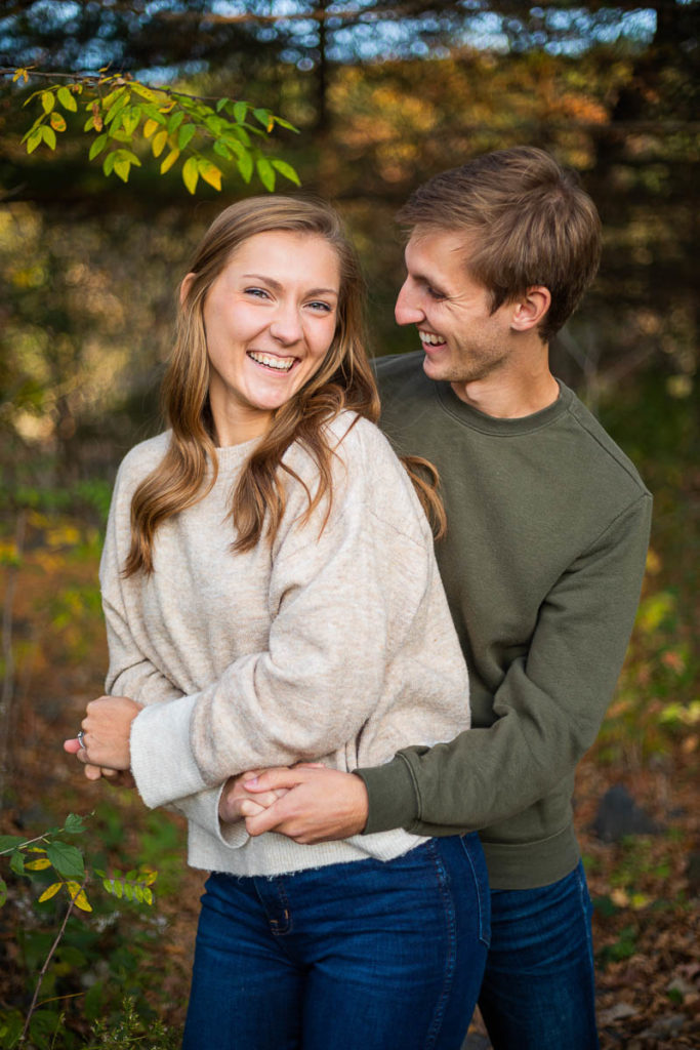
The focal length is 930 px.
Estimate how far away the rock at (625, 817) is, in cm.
453.1
